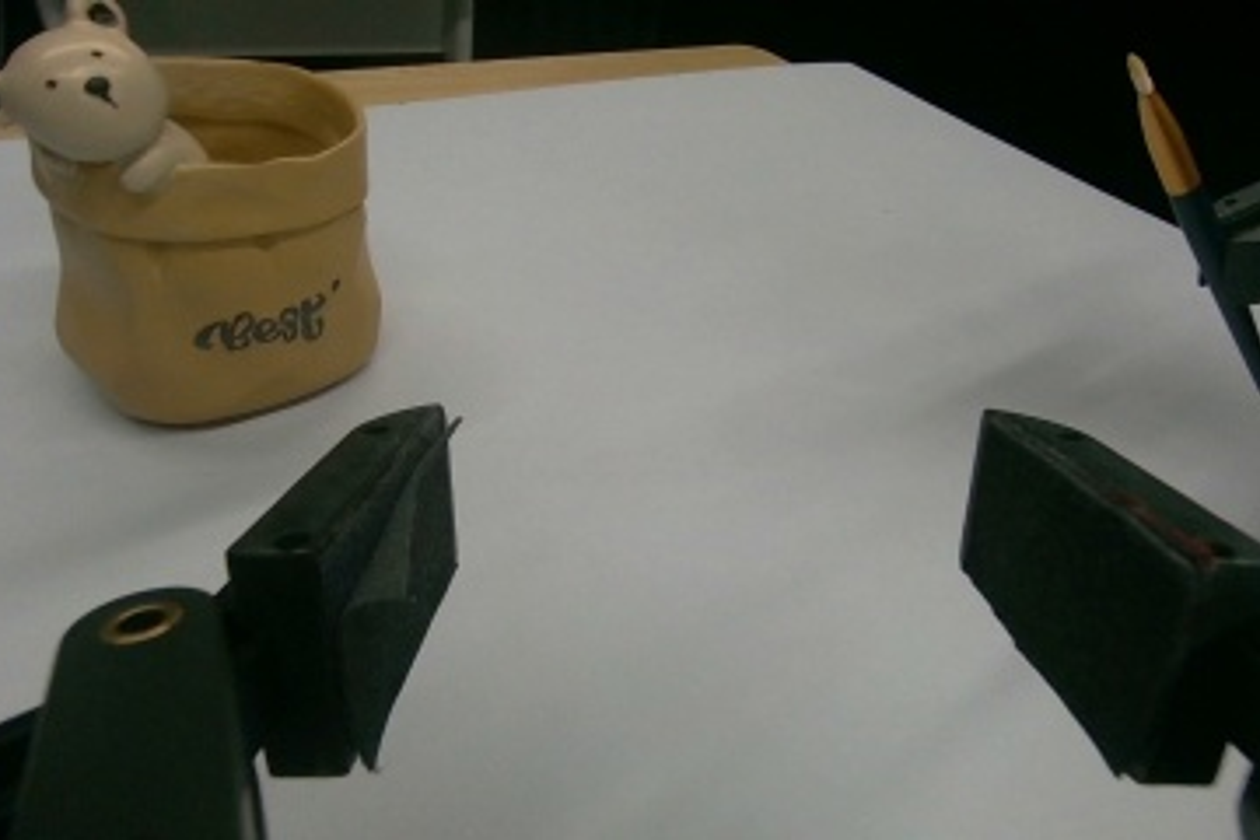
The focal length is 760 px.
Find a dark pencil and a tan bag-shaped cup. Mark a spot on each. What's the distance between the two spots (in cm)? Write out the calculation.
Dark pencil: pixel (1163, 141), depth ~ 19.0 cm
Tan bag-shaped cup: pixel (218, 306), depth ~ 19.2 cm
Gap across the image ~ 24.2 cm
Depth gap = 19.2 - 19.0 = 0.2 cm
Total distance = sqrt(gap across the image**2 + depth gap**2) = sqrt(24.2**2 + 0.2**2) = 24.2 cm
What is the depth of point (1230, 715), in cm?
6.8
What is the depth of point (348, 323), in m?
0.223
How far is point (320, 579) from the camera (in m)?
0.065
